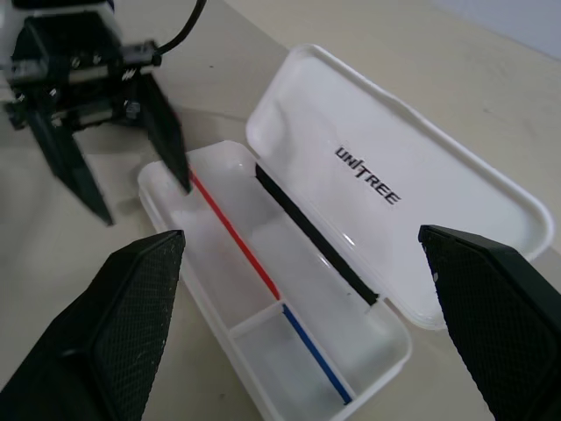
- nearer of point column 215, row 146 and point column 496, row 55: point column 215, row 146
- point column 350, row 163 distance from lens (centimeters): 22.5
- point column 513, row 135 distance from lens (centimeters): 37.2
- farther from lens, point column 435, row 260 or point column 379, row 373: point column 379, row 373
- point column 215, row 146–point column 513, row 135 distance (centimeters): 32.4
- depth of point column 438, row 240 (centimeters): 9.3
